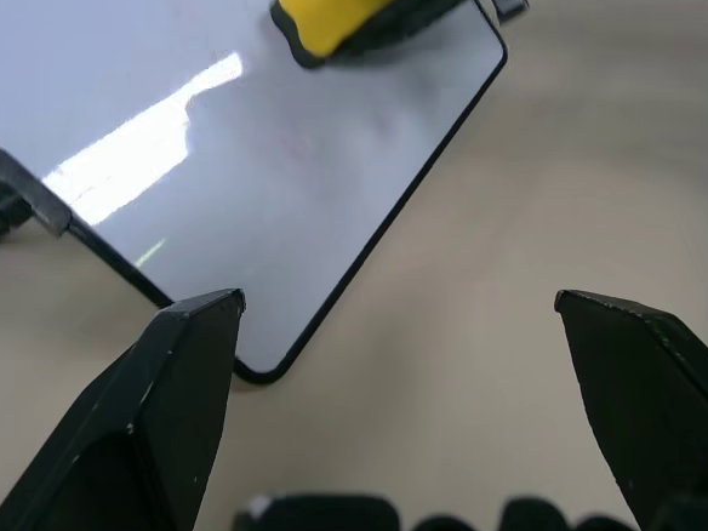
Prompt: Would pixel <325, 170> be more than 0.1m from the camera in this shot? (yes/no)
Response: yes

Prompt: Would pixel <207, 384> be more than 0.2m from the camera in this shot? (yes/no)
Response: no

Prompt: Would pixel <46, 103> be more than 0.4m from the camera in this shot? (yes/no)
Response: no

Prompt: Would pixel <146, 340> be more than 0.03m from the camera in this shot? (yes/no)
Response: yes

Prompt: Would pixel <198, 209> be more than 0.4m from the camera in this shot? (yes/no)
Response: no

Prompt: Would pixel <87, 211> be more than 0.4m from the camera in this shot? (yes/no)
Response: no

